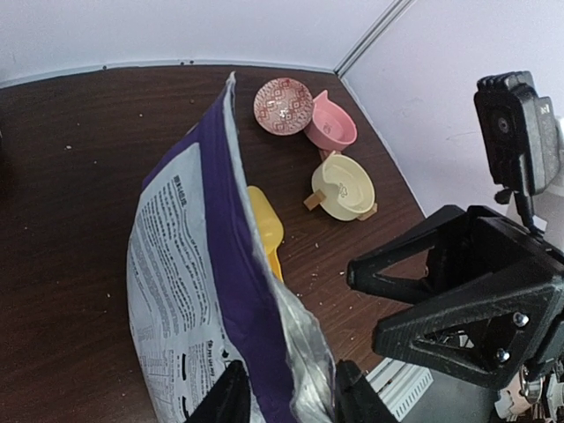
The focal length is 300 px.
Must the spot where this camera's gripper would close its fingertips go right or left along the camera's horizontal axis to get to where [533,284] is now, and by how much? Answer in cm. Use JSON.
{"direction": "right", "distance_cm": 9.4}

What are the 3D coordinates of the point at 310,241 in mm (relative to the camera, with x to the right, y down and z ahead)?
(36, 38, 515)

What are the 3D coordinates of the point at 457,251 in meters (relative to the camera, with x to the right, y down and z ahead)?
(0.101, 0.019, 0.158)

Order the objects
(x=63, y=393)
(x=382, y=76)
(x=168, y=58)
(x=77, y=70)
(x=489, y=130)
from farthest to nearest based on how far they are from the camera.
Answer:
(x=382, y=76) → (x=168, y=58) → (x=77, y=70) → (x=63, y=393) → (x=489, y=130)

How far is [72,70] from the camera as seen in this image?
411mm

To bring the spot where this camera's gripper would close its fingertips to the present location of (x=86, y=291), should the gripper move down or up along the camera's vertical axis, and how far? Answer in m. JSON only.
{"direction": "down", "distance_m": 0.036}

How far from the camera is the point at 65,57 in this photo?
1.272ft

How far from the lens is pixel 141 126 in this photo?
1.443 ft

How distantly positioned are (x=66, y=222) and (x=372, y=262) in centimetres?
38.5

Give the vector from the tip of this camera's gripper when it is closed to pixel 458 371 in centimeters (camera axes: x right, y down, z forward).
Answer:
(7.5, 1.5, 1.3)

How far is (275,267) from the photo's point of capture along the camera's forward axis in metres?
0.433

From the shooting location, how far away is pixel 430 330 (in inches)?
3.98

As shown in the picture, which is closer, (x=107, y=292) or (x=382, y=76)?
(x=107, y=292)

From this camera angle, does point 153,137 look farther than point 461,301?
Yes

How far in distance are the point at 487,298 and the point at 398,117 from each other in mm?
803

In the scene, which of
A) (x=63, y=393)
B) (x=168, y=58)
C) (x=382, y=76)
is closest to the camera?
(x=63, y=393)

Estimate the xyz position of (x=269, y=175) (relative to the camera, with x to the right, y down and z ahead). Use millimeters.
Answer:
(-37, -80, 531)

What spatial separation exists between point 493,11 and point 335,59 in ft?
1.619

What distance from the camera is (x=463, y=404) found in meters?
0.537

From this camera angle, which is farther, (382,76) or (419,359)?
(382,76)

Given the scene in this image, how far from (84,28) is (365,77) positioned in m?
0.767

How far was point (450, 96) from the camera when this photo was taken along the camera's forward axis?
651 mm

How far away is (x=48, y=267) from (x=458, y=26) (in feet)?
3.179

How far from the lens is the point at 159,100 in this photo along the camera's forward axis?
481mm

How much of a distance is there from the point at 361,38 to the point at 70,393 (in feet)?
3.382

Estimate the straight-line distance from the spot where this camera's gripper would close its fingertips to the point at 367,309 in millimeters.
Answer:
459

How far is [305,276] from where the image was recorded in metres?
0.481
